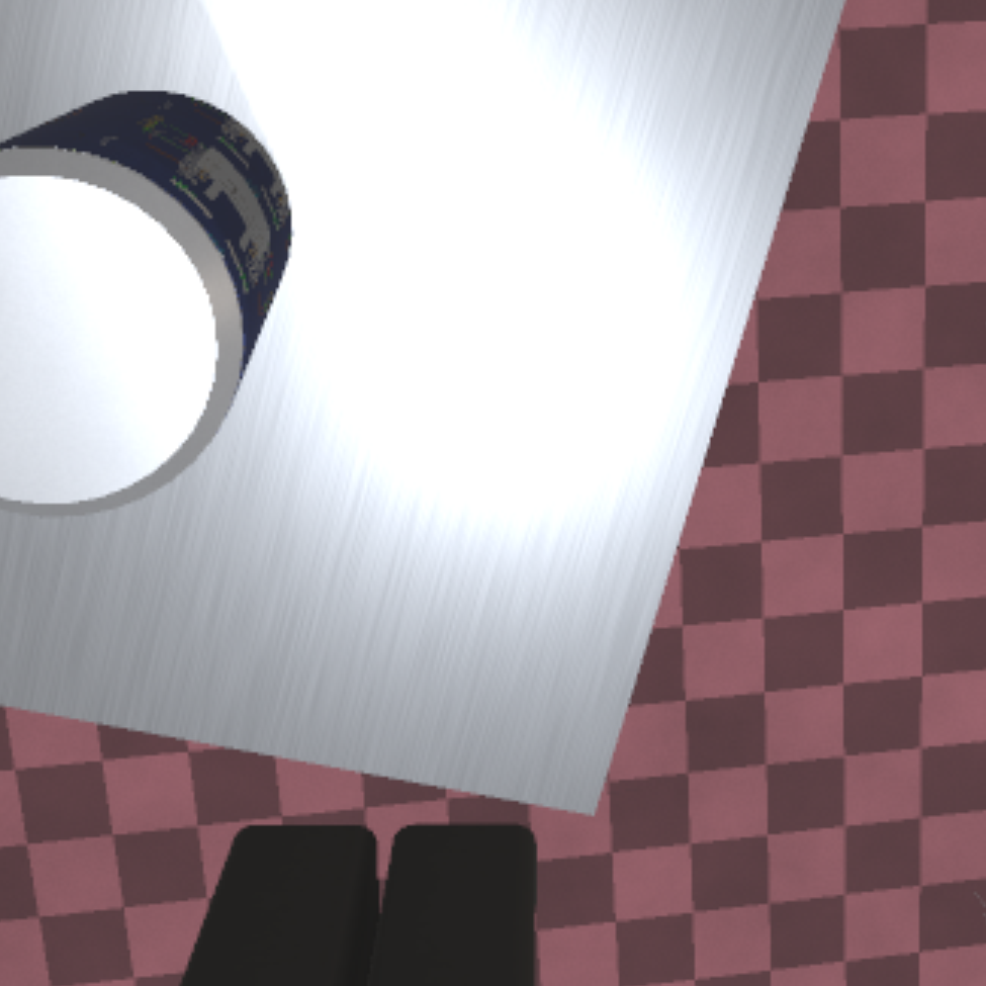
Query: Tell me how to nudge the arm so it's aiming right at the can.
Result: Left by 6.9 centimeters and up by 1.0 centimeters.
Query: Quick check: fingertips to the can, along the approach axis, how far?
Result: 15.9 centimeters.
